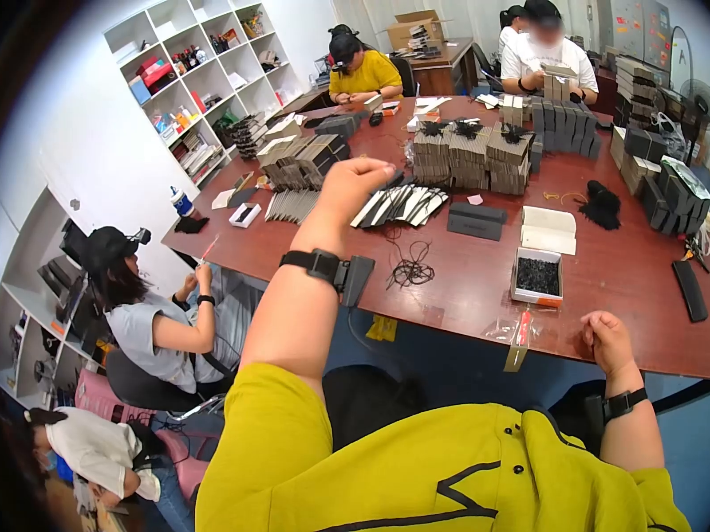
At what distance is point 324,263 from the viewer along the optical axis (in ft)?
1.126

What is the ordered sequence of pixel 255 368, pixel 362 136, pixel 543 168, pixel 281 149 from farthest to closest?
1. pixel 362 136
2. pixel 281 149
3. pixel 543 168
4. pixel 255 368

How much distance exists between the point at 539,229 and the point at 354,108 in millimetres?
1317

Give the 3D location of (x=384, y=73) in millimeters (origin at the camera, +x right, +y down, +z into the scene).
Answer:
(145, -1194, 1379)

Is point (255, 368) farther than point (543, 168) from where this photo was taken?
No

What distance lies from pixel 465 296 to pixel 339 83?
1750 mm

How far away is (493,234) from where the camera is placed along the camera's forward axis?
1.818 feet

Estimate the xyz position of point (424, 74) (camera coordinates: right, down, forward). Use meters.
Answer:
(0.491, -1.498, 1.693)

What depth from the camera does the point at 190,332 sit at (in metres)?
0.709

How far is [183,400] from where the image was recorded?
86.8 centimetres

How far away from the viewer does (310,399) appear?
0.260 m

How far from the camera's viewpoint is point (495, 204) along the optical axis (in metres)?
0.608

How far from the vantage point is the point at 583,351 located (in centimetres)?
34.1

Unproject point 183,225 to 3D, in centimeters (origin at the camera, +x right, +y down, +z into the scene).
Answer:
(-86.8, -20.7, 116.4)

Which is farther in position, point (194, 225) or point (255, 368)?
point (194, 225)

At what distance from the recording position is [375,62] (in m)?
1.345

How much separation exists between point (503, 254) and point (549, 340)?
21.6cm

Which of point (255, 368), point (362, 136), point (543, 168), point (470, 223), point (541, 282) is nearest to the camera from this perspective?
point (255, 368)

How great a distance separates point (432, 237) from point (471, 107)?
0.831m

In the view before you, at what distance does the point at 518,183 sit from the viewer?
1.884 feet

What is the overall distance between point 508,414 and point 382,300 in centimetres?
33.0

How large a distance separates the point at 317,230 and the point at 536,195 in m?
0.592

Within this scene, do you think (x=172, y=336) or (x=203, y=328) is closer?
(x=172, y=336)
